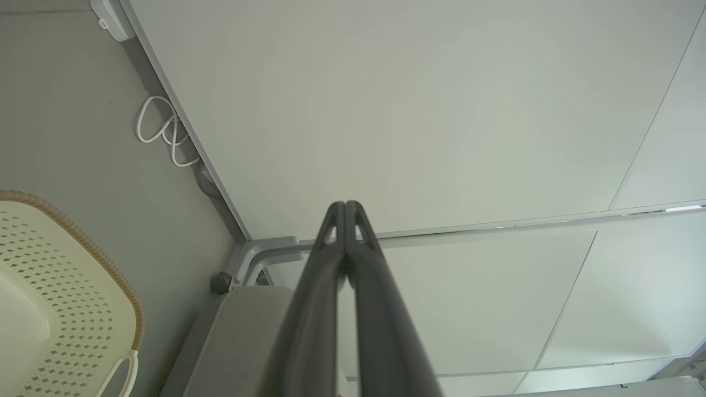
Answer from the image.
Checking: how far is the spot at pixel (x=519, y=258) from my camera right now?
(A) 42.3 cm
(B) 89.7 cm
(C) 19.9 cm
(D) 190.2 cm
B
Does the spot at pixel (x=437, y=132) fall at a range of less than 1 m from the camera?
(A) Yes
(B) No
A
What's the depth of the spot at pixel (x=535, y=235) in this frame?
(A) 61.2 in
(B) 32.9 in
B
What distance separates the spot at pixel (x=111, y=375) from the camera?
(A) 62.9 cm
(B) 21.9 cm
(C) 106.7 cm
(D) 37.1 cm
D
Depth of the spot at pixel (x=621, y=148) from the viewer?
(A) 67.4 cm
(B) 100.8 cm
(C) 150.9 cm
A
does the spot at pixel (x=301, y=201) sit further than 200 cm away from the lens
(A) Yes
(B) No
B
